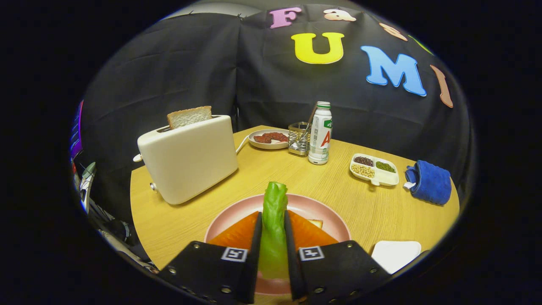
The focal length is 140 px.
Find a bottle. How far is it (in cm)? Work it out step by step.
Position in the image: (320, 134)
Opposite edges: (310, 132), (331, 134)
Span in the image = √((331 − 310)² + (134 − 132)²) = 21 px
Physical span ≈ 5.8 cm
Depth = focal length × physical span ÷ span in the image = 140 × 5.8 ÷ 21 = 38.7 cm
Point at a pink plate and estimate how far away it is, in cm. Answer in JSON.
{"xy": [326, 212], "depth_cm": 20.2}
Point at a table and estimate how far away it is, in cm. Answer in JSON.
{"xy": [338, 186], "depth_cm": 30.0}
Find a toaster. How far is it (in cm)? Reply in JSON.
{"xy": [188, 159], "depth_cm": 22.9}
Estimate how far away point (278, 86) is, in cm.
68.2
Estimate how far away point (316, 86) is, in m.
0.582
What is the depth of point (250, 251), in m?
0.069
